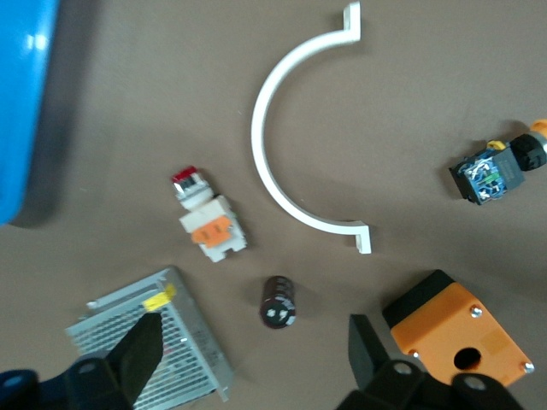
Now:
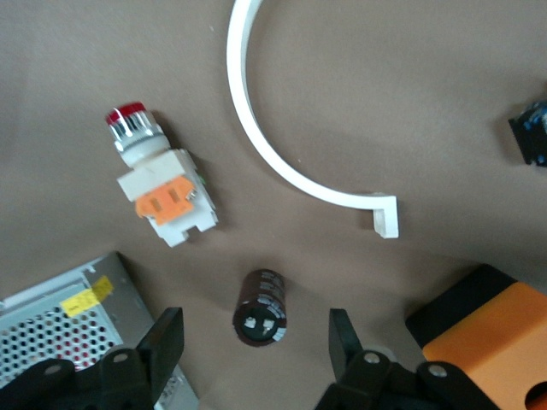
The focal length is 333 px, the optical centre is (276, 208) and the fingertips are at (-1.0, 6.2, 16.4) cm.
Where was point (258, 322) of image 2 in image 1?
[276, 312]
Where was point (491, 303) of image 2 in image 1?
[437, 297]
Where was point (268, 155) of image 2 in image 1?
[279, 199]
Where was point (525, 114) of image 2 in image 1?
[459, 164]
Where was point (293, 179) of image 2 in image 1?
[298, 215]
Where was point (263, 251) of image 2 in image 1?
[278, 263]
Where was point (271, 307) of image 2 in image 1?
[284, 302]
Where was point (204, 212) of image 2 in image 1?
[237, 238]
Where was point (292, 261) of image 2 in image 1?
[298, 269]
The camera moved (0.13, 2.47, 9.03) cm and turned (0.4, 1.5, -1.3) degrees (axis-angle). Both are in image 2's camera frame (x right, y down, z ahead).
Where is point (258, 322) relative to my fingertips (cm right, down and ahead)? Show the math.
Same point in image 1: (276, 312)
Lens distortion: small
Without the rotation = (276, 312) rotated by (-0.4, -1.5, 1.3) degrees = (265, 314)
Shift in y = 314 − 322 = -8 px, too small to triangulate
Depth by eye ≈ 17.9 cm
Right of the camera = (x − centre x) × depth ÷ focal length = (258 − 276) × 17.9 ÷ 333 = -1.0 cm
Down from the camera = (y − centre y) × depth ÷ focal length = (322 − 208) × 17.9 ÷ 333 = 6.1 cm
From the fingertips = (right, down, depth) − fingertips = (-1.0, 6.1, 17.9) − (-1.0, 6.2, 16.4) = (0.0, -0.1, 1.5) cm
Is that point where the fingertips would close? maybe
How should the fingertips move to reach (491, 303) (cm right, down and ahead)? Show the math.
Same point in image 1: (437, 297)
Lens distortion: small
Without the rotation = (437, 297) rotated by (-0.4, -1.5, 1.3) degrees = (425, 302)
Shift in x = 425 − 491 = -66 px
Pixels from centre = 425 − 276 = 149 px
Depth = (focal length × move right − pixels from centre × move ahead) ÷ shift = (333 × 0.13 − 149 × 9.03) ÷ (-66) = (43.29 − 1345.47) ÷ (-66) = -1302.18 ÷ (-66) = 19.7 cm
Right of the camera ≈ 12.9 cm
Down from the camera ≈ 5.7 cm
From the fingertips = (right, down, depth) − fingertips = (12.9, 5.7, 19.7) − (-1.0, 6.2, 16.4) = (13.9, -0.5, 3.3) cm
Is that point where the fingertips would close? no
